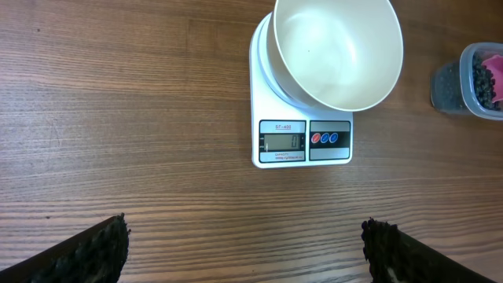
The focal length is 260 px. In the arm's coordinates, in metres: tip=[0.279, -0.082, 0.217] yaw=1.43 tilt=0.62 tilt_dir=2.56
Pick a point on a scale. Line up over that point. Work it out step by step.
Scale: at (301, 133)
Spot straight below the gripper: (195, 186)
Error right in the picture ≈ 0.135 m
Error up in the picture ≈ 0.071 m
Picture right, in the arm's axes = (cos(yaw), sin(yaw)) = (cos(1.43), sin(1.43)) = (0.140, 0.990)
Picture up, in the arm's axes = (-sin(yaw), cos(yaw)) = (-0.990, 0.140)
Move = error right × picture right + error up × picture up = 0.135 × (0.140, 0.990) + 0.071 × (-0.990, 0.140) = (-0.051, 0.144) m
Target = tip + move = (0.279, -0.082) + (-0.051, 0.144) = (0.228, 0.062) m
Distance to move = √((-0.051)² + 0.144²) = 0.153 m
Lined up before the move (within 0.02 m)? 0.153 ≥ 0.02, so no
